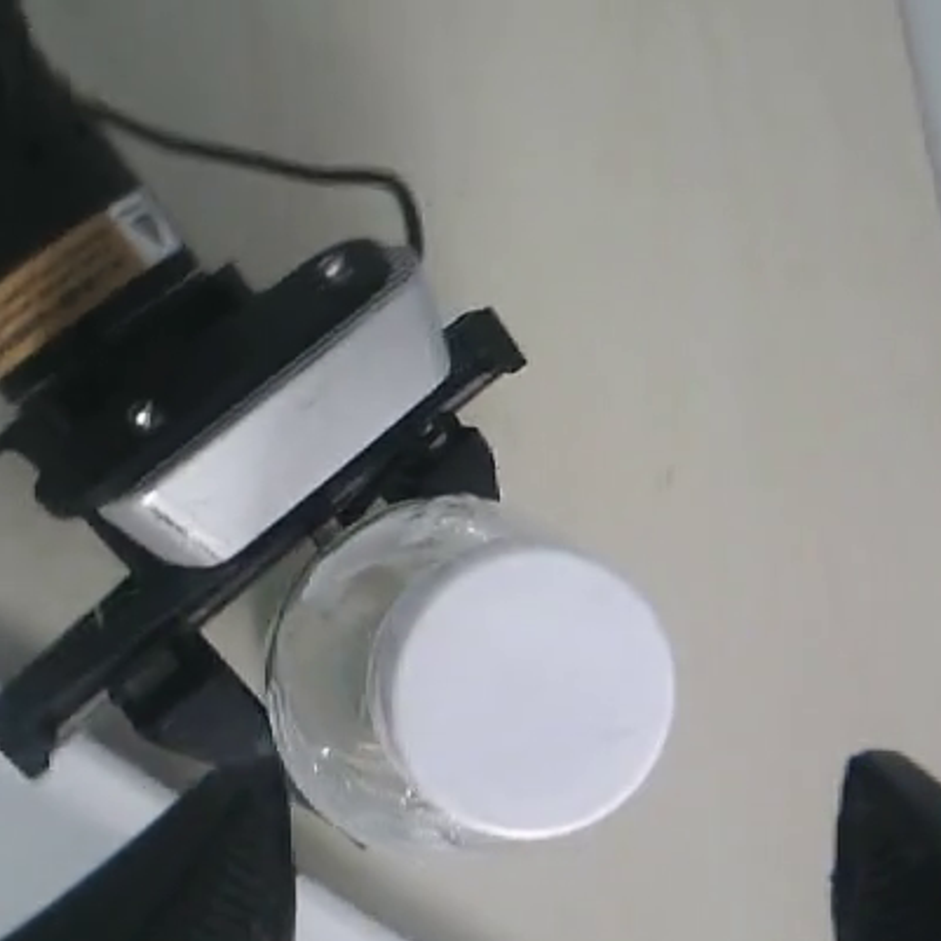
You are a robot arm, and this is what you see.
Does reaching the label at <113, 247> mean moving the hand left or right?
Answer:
left
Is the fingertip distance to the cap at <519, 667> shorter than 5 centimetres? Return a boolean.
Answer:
true
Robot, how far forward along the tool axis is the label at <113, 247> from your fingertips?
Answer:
16.8 centimetres
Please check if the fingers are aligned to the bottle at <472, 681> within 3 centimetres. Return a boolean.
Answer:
true
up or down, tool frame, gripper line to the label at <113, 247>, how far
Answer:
up: 3.9 centimetres
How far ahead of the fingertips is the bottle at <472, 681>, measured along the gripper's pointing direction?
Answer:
3.5 centimetres
